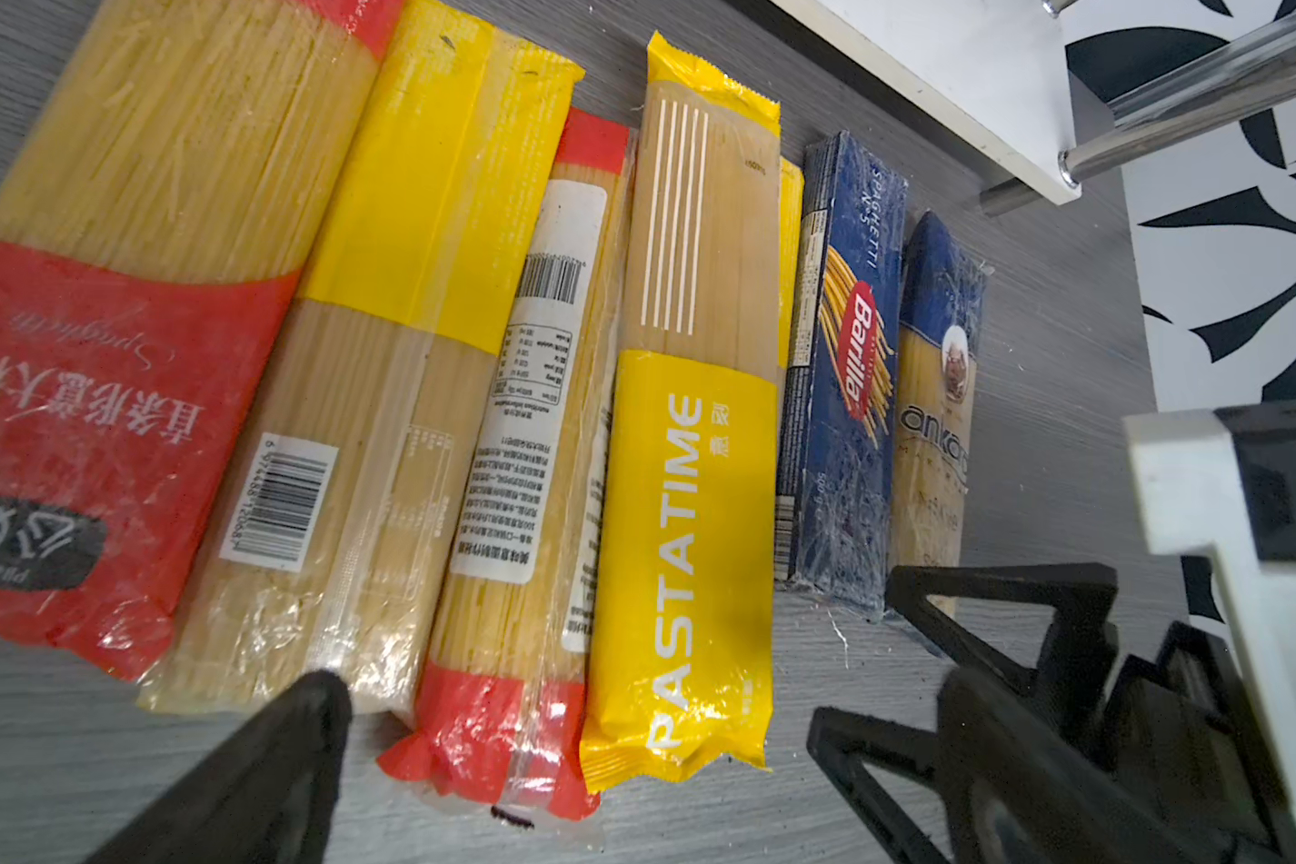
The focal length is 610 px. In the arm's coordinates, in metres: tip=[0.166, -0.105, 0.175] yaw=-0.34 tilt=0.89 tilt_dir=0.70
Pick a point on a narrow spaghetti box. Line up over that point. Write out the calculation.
Narrow spaghetti box: at (837, 423)
Going straight down, the gripper lands at: (408, 623)
Offset right in the picture ≈ 0.219 m
Offset up in the picture ≈ 0.082 m
Picture right, in the arm's axes = (cos(yaw), sin(yaw)) = (cos(-0.34), sin(-0.34)) = (0.943, -0.333)
Picture up, in the arm's axes = (-sin(yaw), cos(yaw)) = (0.333, 0.943)
Move = offset right * picture right + offset up * picture up = 0.219 * (0.943, -0.333) + 0.082 * (0.333, 0.943) = (0.234, 0.004) m
Goal = tip + move = (0.166, -0.105) + (0.234, 0.004) = (0.400, -0.101) m
Distance to move = sqrt(0.234^2 + 0.004^2) = 0.234 m
Lined up before moving (within 0.02 m)? 0.234 >= 0.02, so no
